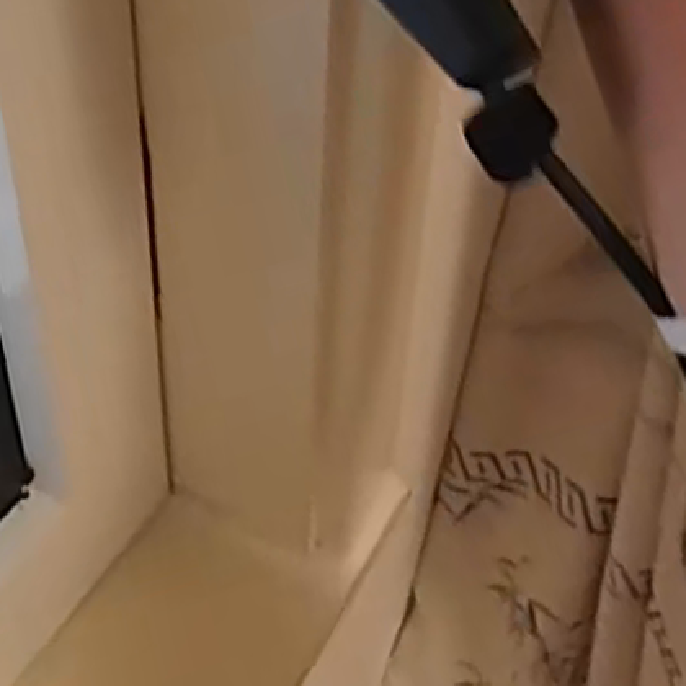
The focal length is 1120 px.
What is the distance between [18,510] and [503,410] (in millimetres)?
364

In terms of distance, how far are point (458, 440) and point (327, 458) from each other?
28.2 centimetres

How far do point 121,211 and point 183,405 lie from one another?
0.13m

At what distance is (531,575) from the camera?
0.79m

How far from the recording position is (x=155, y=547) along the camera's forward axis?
21.23 inches

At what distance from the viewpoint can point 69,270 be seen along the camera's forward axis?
15.40 inches

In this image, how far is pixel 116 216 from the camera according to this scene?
0.42 m

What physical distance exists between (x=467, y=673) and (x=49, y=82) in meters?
0.62

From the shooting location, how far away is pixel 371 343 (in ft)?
1.48

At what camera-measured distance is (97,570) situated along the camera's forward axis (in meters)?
0.52

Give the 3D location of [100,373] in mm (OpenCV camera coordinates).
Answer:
(-98, 11, 454)

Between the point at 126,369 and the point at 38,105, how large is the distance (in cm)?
15.6

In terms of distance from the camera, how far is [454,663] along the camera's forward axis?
85.1 centimetres

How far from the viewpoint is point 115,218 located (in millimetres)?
414

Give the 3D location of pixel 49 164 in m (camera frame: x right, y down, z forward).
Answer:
(-0.097, -0.059, 0.362)

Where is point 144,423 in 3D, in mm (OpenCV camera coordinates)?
(-90, 35, 513)

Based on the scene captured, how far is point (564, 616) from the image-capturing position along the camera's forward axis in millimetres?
768
